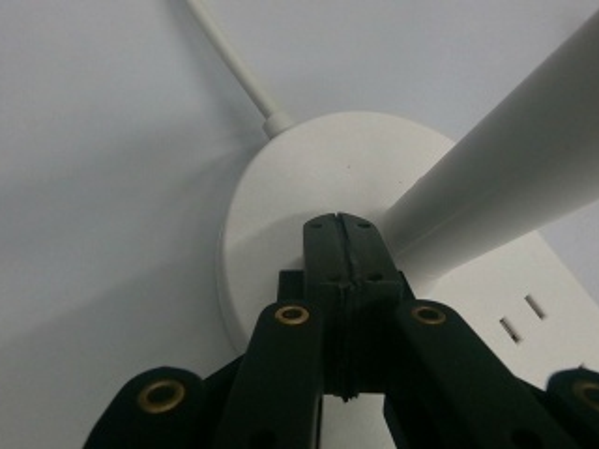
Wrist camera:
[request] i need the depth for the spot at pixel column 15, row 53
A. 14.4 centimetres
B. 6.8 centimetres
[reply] A. 14.4 centimetres
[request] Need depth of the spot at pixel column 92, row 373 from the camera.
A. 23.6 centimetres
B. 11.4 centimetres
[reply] B. 11.4 centimetres
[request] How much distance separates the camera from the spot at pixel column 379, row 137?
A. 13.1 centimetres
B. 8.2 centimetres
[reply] A. 13.1 centimetres
